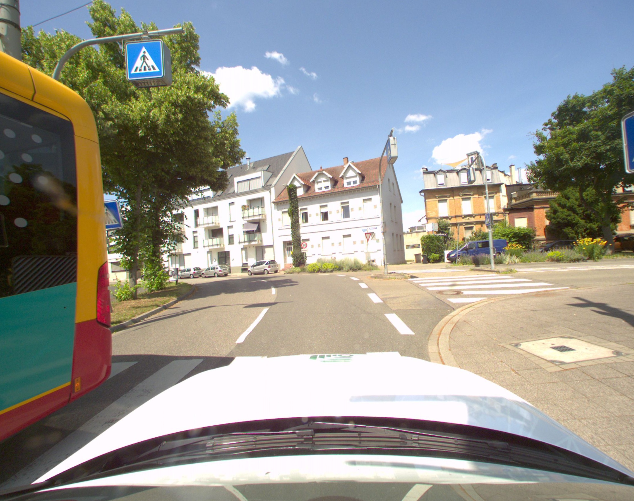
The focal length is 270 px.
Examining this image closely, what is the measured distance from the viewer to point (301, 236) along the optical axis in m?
27.1

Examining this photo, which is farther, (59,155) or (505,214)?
(505,214)

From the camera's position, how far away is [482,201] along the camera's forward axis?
29.3 m

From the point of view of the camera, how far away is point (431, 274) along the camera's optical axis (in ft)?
45.6

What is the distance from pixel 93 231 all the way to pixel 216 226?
3763 cm

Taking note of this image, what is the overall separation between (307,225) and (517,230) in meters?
21.4

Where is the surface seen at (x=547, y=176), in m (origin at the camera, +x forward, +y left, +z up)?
(19.79, -17.50, 5.52)

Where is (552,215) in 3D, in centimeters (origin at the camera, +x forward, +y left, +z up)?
(2738, -2474, 368)

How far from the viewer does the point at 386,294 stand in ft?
28.4

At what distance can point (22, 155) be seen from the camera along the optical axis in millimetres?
3149

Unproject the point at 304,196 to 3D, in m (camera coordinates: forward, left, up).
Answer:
(31.84, 1.47, 6.18)

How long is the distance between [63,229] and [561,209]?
117 ft

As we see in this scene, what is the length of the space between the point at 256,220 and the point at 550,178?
96.9 ft

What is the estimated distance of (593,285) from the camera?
25.2 ft

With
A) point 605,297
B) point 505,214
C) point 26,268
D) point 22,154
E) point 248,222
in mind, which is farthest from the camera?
point 248,222

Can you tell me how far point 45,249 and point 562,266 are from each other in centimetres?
1914

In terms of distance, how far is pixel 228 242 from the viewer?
37.4 m

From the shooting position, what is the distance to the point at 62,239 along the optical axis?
7.74 ft

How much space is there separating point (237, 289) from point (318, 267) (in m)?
11.2

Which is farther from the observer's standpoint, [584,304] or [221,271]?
[221,271]

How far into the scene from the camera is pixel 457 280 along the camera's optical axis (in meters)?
10.7

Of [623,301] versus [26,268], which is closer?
[26,268]

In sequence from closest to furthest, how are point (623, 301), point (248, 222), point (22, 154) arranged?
point (22, 154)
point (623, 301)
point (248, 222)
